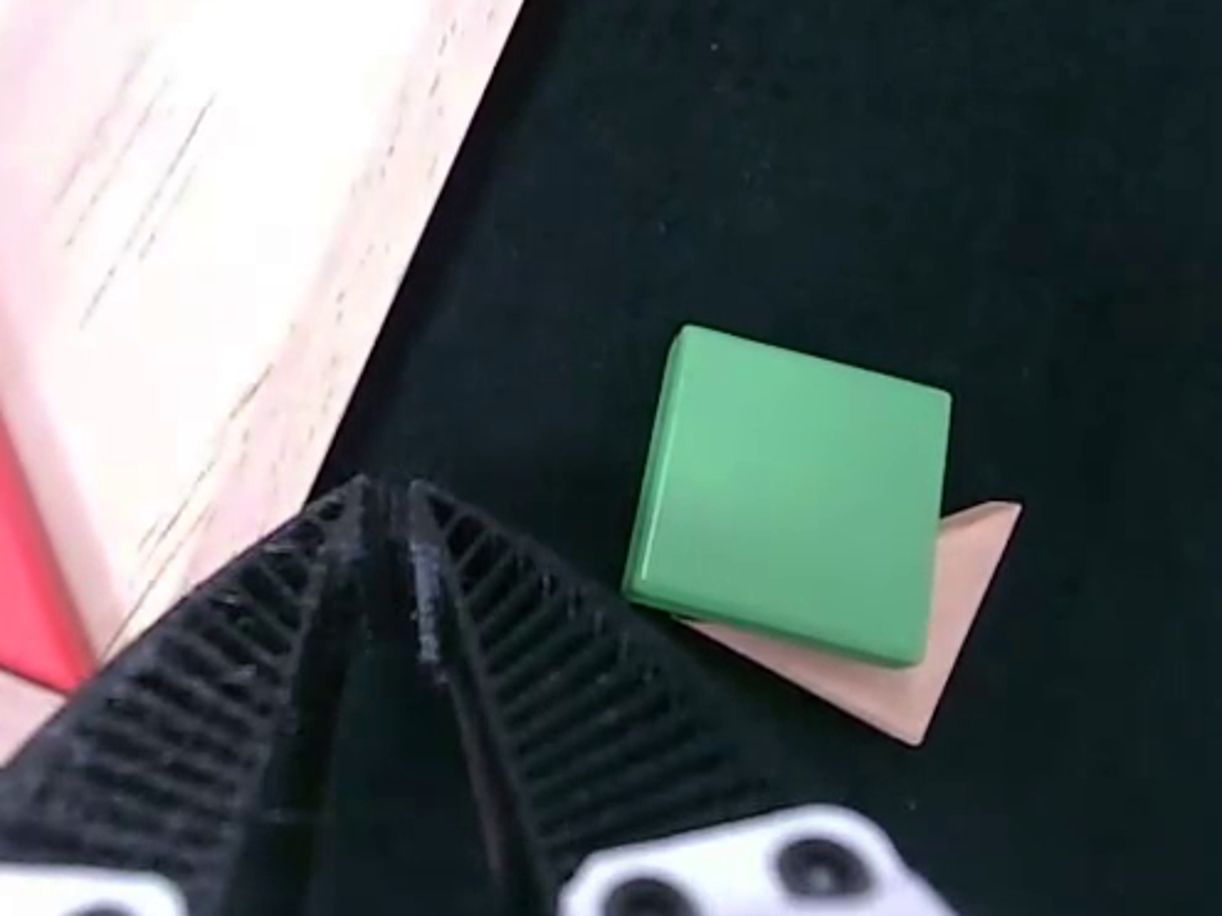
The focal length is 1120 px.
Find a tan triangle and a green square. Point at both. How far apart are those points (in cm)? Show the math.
Tan triangle: at (939, 628), depth ≈ 14.3 cm
Green square: at (791, 492), depth ≈ 13.5 cm
Difference in the image plane ≈ 2.8 cm
Depth difference = 14.3 - 13.5 = 0.8 cm
Total distance = √(difference in the image plane² + depth difference²) = √(2.8² + 0.8²) = 2.9 cm
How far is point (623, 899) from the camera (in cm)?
7.6
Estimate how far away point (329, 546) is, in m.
0.117
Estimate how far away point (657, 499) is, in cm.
13.3
